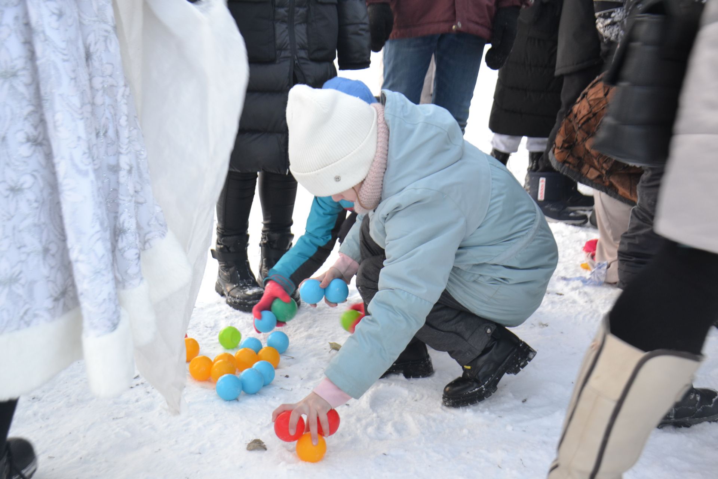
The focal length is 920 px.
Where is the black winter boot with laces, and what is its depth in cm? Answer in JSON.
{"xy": [235, 273], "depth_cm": 265.7}
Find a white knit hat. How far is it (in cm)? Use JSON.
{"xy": [330, 139], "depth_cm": 195.3}
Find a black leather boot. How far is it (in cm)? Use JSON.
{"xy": [488, 369], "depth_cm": 211.0}
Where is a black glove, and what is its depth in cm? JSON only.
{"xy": [502, 36], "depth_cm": 304.5}
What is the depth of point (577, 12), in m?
2.861
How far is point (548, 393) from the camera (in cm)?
215.2
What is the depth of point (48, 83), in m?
1.451
